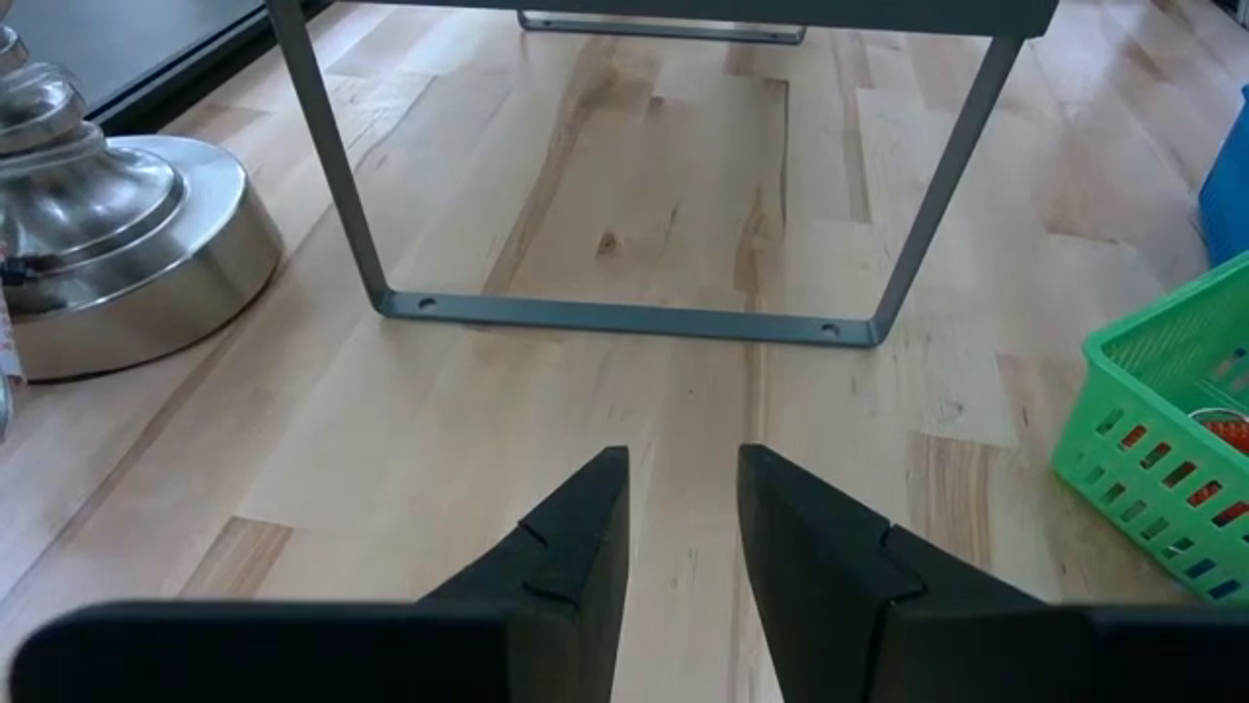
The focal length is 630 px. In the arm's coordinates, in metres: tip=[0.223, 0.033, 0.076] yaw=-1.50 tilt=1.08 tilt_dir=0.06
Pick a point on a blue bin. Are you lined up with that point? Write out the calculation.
Blue bin: at (1220, 192)
Where the gripper would land if lowered vertically: (661, 648)
Gap right in the image ≈ 0.285 m
Gap up in the image ≈ 0.209 m
Image right, in the arm's axes = (cos(yaw), sin(yaw)) = (cos(-1.50), sin(-1.50)) = (0.071, -0.997)
Image up, in the arm's axes = (-sin(yaw), cos(yaw)) = (0.997, 0.071)
Move = gap right × image right + gap up × image up = 0.285 × (0.071, -0.997) + 0.209 × (0.997, 0.071) = (0.229, -0.269) m
New position = tip + move = (0.223, 0.033) + (0.229, -0.269) = (0.452, -0.236) m
Length of the move = √(0.229² + (-0.269)²) = 0.353 m
Lined up (within 0.02 m)? 0.353 ≥ 0.02, so no
